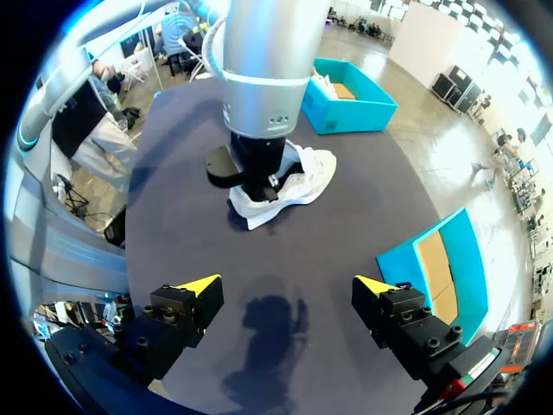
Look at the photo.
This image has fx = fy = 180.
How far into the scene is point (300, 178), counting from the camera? 36.6 centimeters.
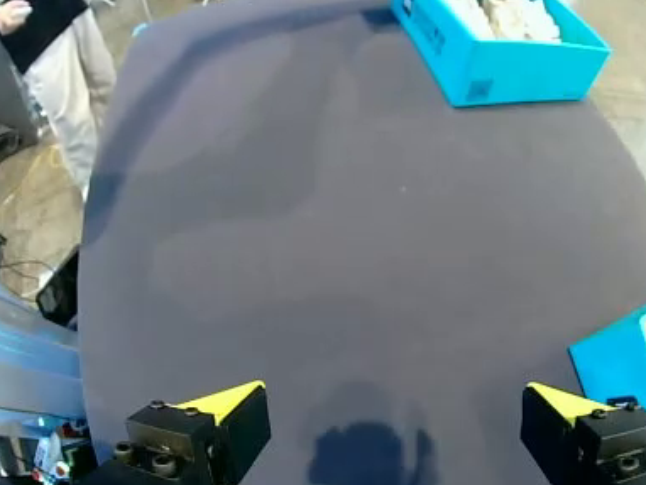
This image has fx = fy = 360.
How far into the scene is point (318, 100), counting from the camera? 55.4 centimeters.
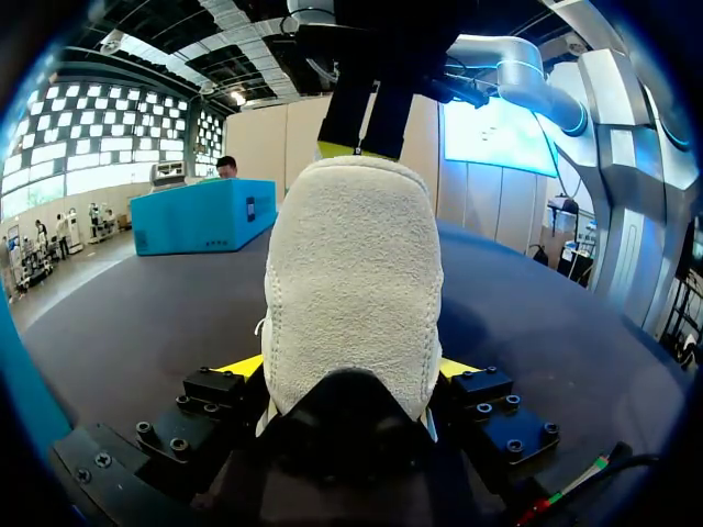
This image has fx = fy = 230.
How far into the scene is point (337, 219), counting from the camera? 8.2 centimeters.
